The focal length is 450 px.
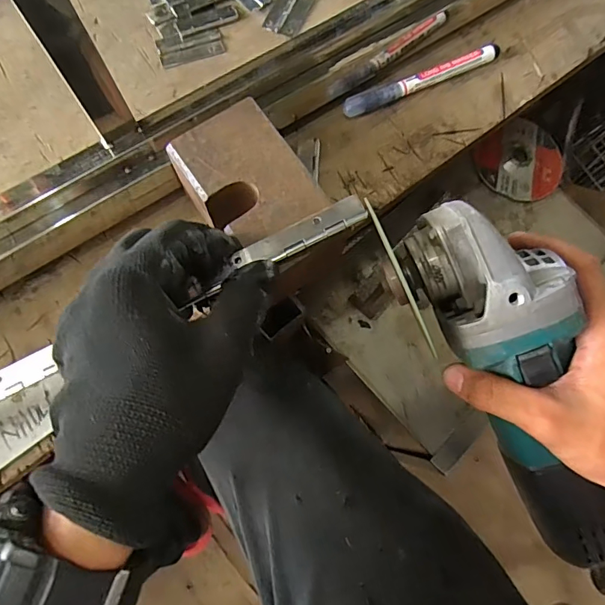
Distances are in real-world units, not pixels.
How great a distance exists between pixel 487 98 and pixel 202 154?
9.53 inches

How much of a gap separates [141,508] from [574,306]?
0.738 ft

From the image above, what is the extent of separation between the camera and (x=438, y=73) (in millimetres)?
357

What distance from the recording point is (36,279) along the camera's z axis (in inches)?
12.42

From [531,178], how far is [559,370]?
0.306 m

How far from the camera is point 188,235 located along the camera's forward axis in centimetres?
22.0

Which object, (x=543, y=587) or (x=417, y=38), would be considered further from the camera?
(x=543, y=587)

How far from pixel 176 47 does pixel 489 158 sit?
0.326 m

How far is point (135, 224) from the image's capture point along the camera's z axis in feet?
1.075

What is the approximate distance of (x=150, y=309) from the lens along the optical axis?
19.2 cm

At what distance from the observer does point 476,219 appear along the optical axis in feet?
0.762

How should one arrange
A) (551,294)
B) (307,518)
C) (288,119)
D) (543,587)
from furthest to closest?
(543,587) → (288,119) → (307,518) → (551,294)

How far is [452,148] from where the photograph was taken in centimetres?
35.0

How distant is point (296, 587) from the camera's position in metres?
0.285

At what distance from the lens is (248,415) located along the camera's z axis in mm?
300

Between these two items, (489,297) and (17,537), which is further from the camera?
(489,297)

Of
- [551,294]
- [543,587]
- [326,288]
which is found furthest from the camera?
[543,587]

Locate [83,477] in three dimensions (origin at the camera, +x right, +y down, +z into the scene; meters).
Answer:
(-0.082, 0.065, 0.167)

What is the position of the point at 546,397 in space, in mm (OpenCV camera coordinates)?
(130, 50, 238)

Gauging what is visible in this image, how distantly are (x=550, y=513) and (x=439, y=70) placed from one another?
0.336 meters

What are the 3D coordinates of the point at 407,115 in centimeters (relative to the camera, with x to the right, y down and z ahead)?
(8.4, -14.9, 35.8)

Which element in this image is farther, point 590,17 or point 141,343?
point 590,17

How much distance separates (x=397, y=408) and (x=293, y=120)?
10.39 inches
